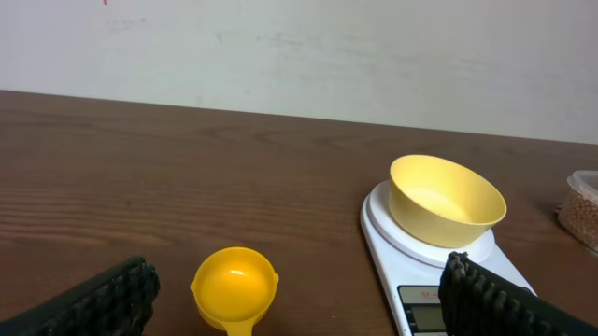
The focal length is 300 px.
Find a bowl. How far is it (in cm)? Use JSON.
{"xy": [447, 205], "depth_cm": 35.4}
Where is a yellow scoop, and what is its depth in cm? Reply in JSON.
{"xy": [234, 286], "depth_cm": 25.9}
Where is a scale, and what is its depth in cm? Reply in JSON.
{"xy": [409, 260], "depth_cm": 29.7}
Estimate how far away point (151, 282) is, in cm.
9.4
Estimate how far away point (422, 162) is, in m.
0.357
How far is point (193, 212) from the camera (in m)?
0.340
